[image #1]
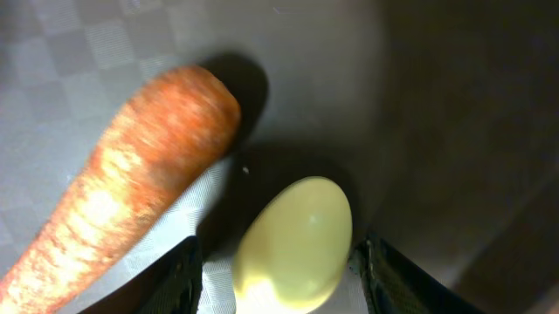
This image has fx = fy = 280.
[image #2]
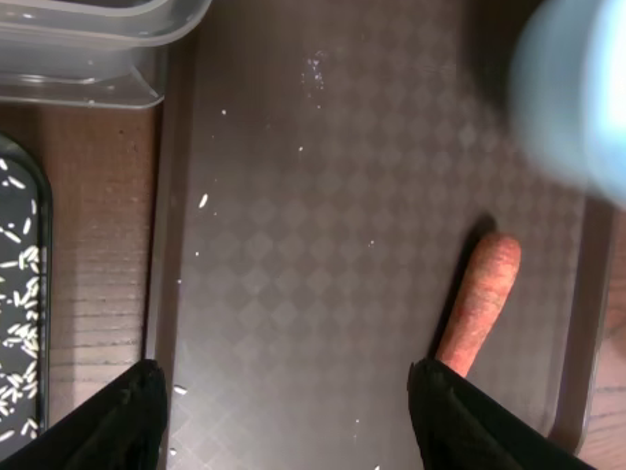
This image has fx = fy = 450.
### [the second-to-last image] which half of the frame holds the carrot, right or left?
Left.

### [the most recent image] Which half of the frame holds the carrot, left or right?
Right.

